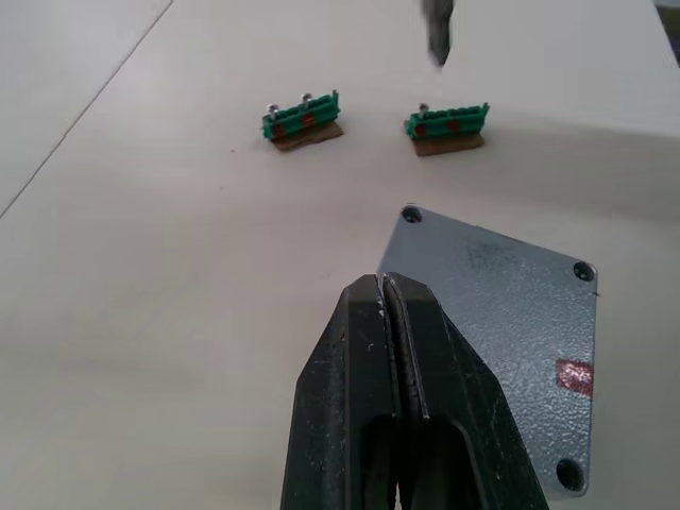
Query: Less than 20 centimetres from the camera: is that where the lid located at (x=500, y=318) is?
Result: yes
Query: Give me the depth of pixel (x=470, y=256).
Result: The camera is 13.6 centimetres from pixel (x=470, y=256).
Query: Determine whether pixel (x=473, y=152) is located at a distance greater than 10 centimetres from the camera.
Result: yes
Query: Estimate depth: pixel (x=136, y=78).
Result: Somewhere near 28.2 centimetres.
Query: How far into the scene is pixel (x=581, y=366), counting from the camera?
Result: Approximately 11.8 centimetres.
Query: Find the distance between pixel (x=28, y=185) and the camera.
Result: The camera is 22.8 centimetres from pixel (x=28, y=185).
Query: Need the farther of pixel (x=559, y=264) and pixel (x=444, y=171) from the camera.
Result: Probably pixel (x=444, y=171).
